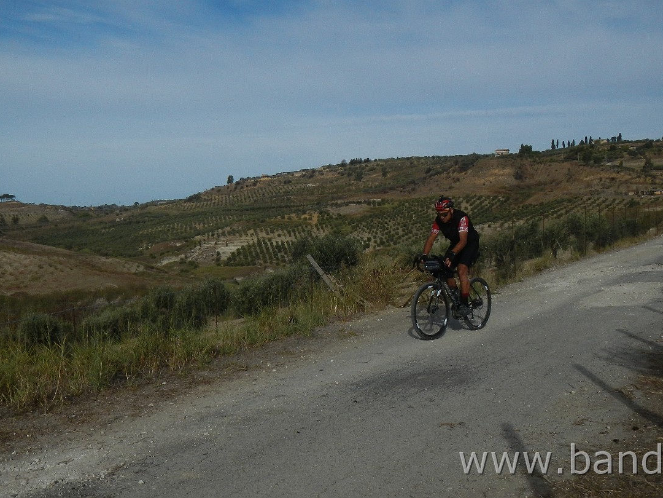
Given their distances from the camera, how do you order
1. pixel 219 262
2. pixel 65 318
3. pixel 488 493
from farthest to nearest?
pixel 219 262, pixel 65 318, pixel 488 493

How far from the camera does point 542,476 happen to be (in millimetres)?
3886

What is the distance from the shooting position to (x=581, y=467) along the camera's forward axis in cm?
396

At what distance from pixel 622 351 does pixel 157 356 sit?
18.2 feet

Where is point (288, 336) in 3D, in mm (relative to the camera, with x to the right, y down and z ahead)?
(-649, 1326, 8443)

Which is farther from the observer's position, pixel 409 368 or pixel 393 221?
pixel 393 221

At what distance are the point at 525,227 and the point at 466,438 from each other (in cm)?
2156

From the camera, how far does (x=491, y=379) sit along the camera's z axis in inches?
234

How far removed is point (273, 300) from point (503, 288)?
5.23 metres

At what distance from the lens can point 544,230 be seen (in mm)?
23612

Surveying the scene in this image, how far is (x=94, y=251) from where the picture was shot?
7539 centimetres

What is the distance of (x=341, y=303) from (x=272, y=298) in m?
1.61

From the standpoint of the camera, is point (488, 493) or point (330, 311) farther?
point (330, 311)

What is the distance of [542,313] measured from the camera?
9.31 meters

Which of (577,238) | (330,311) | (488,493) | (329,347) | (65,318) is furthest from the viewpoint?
(577,238)

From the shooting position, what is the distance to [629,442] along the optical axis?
4285mm

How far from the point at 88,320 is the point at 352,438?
31.1 ft

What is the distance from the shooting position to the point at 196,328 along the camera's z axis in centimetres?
918

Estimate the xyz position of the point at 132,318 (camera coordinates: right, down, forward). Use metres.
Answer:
(-4.08, 1.42, 11.35)

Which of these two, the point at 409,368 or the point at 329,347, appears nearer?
the point at 409,368

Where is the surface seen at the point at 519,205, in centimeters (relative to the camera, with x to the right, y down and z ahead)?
(2377, -555, 7164)

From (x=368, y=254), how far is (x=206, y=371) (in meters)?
6.39

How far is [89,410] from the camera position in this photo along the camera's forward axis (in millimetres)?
5357
